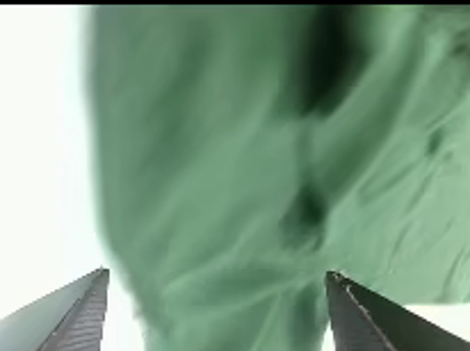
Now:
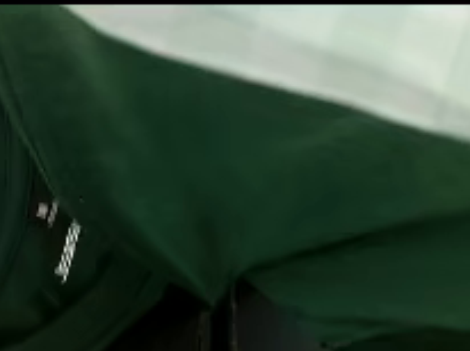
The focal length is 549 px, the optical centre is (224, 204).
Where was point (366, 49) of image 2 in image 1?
out of view
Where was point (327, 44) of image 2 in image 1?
out of view
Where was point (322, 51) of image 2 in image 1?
out of view
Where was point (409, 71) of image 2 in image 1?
out of view
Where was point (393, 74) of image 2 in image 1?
out of view
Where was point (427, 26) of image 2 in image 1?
out of view
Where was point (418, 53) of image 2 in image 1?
out of view
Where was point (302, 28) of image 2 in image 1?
out of view
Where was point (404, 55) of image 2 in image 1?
out of view
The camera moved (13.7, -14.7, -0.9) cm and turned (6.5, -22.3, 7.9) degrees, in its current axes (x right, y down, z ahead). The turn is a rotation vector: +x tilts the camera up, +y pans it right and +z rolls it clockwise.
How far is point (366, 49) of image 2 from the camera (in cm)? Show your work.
Match in image 1: out of view, so can't triangulate
Depth by eye ≈ 26.5 cm
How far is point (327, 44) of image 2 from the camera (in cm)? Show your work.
Match in image 1: out of view, so can't triangulate
Depth by eye ≈ 25.8 cm
